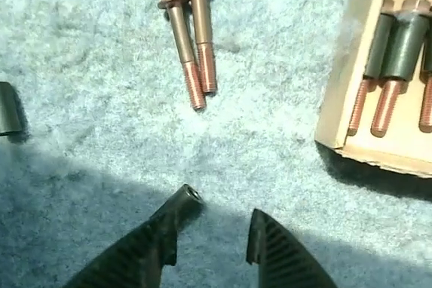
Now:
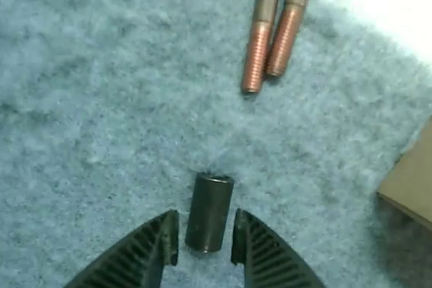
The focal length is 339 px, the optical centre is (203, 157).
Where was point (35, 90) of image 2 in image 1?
[66, 161]
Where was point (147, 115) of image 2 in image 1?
[140, 149]
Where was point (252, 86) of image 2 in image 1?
[197, 104]
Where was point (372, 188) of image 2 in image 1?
[310, 138]
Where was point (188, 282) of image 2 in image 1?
[211, 252]
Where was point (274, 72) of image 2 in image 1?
[209, 89]
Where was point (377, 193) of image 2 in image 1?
[314, 140]
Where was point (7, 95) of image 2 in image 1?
[50, 171]
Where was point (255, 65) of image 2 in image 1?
[194, 90]
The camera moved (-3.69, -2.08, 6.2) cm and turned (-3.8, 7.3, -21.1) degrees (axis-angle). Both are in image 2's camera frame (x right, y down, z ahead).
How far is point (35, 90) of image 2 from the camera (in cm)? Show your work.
Same point in image 1: (66, 161)
Lens distortion: small
With the camera's turn undone = (66, 161) rotated by (3.8, -7.3, 21.1) degrees = (25, 77)
Parallax in y = 77 − 90 = -13 px
Pixels from centre = 77 − 157 = -80 px
Depth = (focal length × move down − pixels from centre × move ahead) / parallax = (339 × (-2.08) − (-80) × 6.2) / (-13) = (-705.12 − (-496)) / (-13) = -209.12 / (-13) = 16.1 cm
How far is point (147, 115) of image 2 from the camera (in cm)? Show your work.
Same point in image 1: (140, 149)
Lens distortion: small
With the camera's turn undone = (140, 149) rotated by (3.8, -7.3, 21.1) degrees = (106, 95)
Parallax in x = 106 − 147 = -41 px
Pixels from centre = 106 − 203 = -97 px
Depth = (focal length × move right − pixels from centre × move ahead) / parallax = (339 × (-3.69) − (-97) × 6.2) / (-41) = (-1250.91 − (-601.4)) / (-41) = -649.51 / (-41) = 15.8 cm
